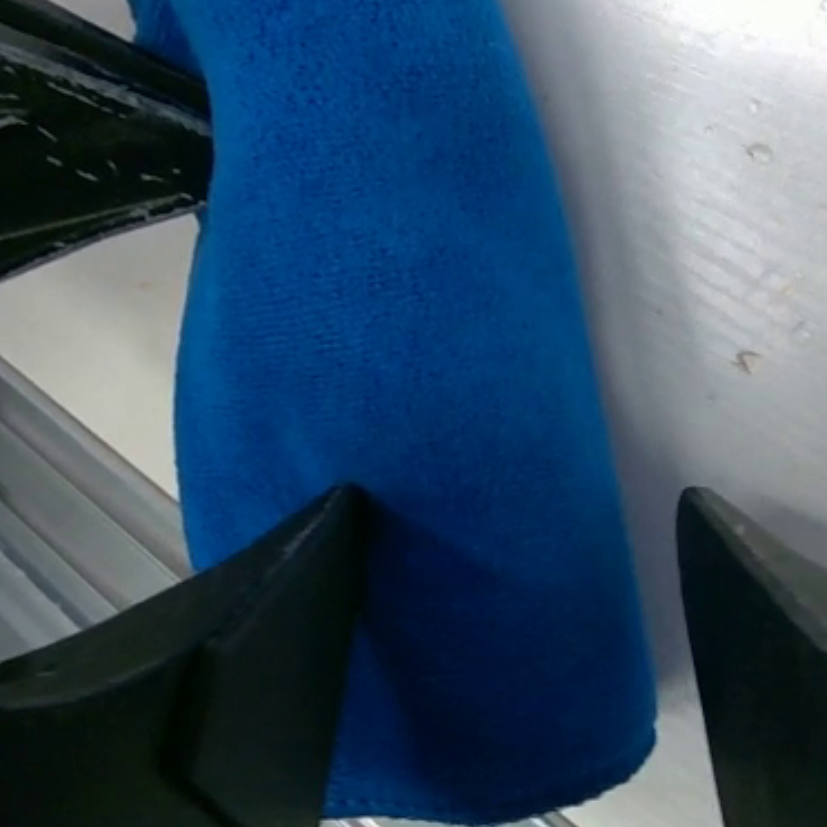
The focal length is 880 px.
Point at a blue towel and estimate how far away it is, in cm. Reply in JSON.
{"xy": [387, 339], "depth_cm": 13.2}
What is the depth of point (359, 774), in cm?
14.8
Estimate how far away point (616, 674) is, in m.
0.150
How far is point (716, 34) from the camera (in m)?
0.146
